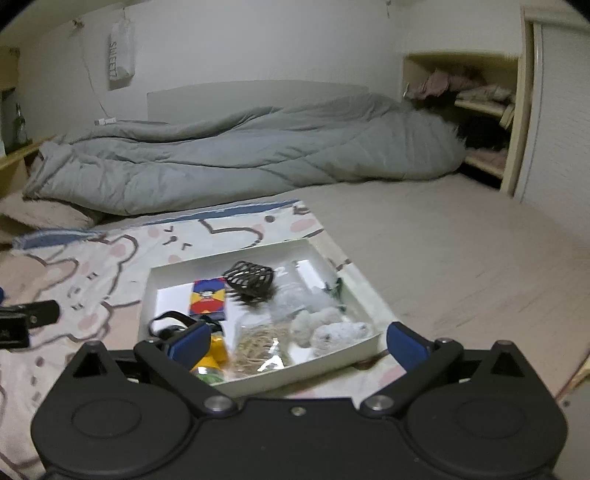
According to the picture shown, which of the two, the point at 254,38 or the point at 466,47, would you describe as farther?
the point at 254,38

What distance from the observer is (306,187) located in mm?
928

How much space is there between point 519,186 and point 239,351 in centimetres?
117.7

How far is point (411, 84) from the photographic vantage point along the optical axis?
1311 millimetres

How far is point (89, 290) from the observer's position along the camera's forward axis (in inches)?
18.01

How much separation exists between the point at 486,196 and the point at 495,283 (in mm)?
584

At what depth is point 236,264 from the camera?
481mm

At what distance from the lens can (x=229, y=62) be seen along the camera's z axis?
1.056 meters

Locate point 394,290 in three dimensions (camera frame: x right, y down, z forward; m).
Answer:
(0.175, 0.064, 0.492)

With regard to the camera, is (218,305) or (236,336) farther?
(218,305)

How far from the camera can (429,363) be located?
7.1 cm

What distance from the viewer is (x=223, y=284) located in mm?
462

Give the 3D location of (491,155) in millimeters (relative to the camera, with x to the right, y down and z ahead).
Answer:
(883, -467, 986)

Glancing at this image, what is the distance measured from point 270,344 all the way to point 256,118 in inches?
41.85

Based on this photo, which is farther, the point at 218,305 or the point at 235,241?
the point at 235,241

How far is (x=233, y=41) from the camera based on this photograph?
0.996 meters

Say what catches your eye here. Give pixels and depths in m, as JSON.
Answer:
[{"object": "tray", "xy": [301, 370], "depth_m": 0.303}, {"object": "crumpled grey duvet", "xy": [240, 159], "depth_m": 0.855}]

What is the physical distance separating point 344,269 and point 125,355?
44.9 cm
